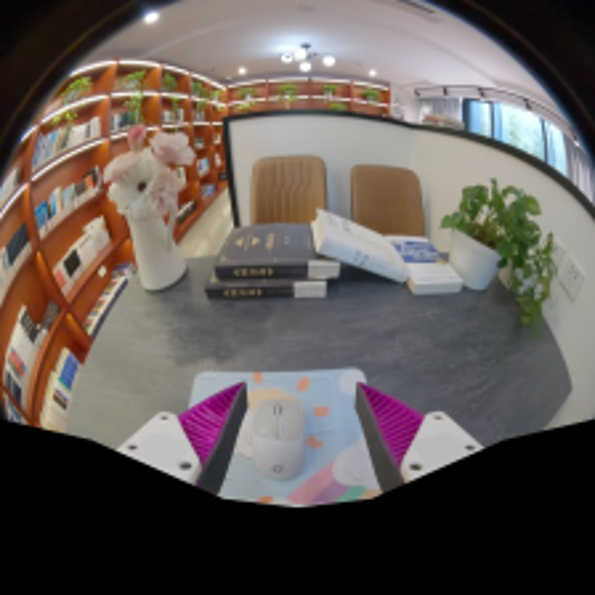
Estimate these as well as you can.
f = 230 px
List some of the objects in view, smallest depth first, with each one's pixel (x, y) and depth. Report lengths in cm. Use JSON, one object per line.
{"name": "white computer mouse", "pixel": [277, 423], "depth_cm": 23.9}
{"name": "pink flower", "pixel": [136, 134], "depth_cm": 24.7}
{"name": "pink flower", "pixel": [168, 147], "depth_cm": 27.7}
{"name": "white vase", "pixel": [474, 261], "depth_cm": 41.0}
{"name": "white book", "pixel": [341, 240], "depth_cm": 41.3}
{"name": "black hardcover book", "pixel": [216, 288], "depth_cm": 43.0}
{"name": "black hardcover book", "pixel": [261, 251], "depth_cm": 45.0}
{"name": "white vase", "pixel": [160, 264], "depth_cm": 45.0}
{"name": "white book", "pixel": [428, 272], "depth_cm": 45.5}
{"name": "brown leather chair", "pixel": [386, 200], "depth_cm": 98.2}
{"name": "brown leather chair", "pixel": [285, 189], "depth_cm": 116.7}

